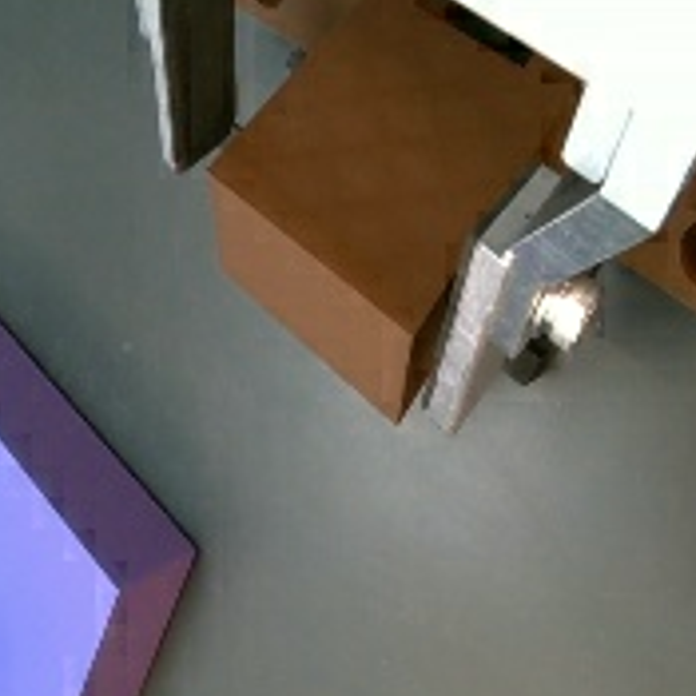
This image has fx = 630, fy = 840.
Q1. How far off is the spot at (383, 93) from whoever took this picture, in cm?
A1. 16.3 cm

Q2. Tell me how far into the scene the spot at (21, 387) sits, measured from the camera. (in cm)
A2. 26.7 cm

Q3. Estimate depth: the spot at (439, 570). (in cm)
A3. 22.6 cm

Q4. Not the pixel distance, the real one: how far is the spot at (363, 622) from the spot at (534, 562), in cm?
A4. 6.5 cm

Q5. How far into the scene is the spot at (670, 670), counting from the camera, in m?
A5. 0.201 m

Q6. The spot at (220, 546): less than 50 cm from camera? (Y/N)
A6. Y

